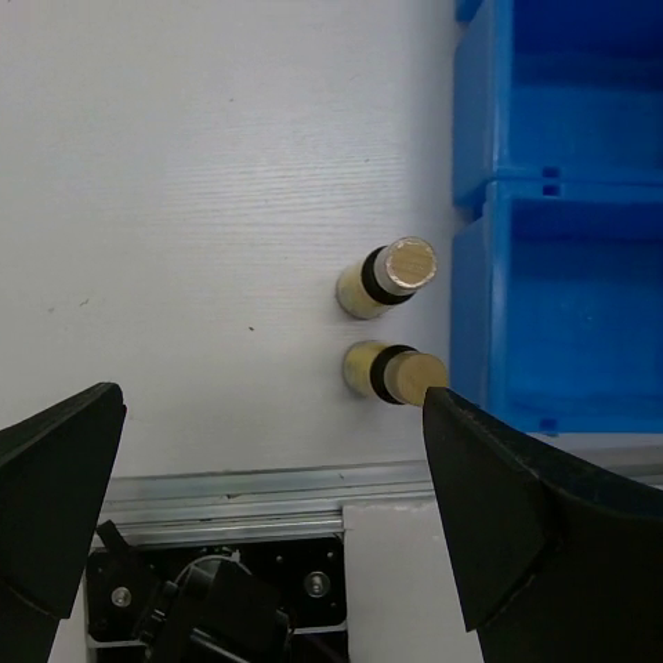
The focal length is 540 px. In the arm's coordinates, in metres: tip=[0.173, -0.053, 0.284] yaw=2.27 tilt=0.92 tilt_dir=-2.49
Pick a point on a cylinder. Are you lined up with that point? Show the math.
Cylinder: pixel (380, 282)
Where the gripper would land if lowered vertically: (261, 371)
Gap right in the image ≈ 0.064 m
Gap up in the image ≈ 0.052 m
Image right, in the arm's axes = (cos(yaw), sin(yaw)) = (cos(2.27), sin(2.27)) = (-0.644, 0.765)
Image up, in the arm's axes = (-sin(yaw), cos(yaw)) = (-0.765, -0.644)
Move = gap right · image right + gap up · image up = 0.064 · (-0.644, 0.765) + 0.052 · (-0.765, -0.644) = (-0.081, 0.015) m
Goal = tip + move = (0.173, -0.053) + (-0.081, 0.015) = (0.092, -0.038) m
Distance to move = √((-0.081)² + 0.015²) = 0.082 m
Lined up (within 0.02 m)? 0.082 ≥ 0.02, so no
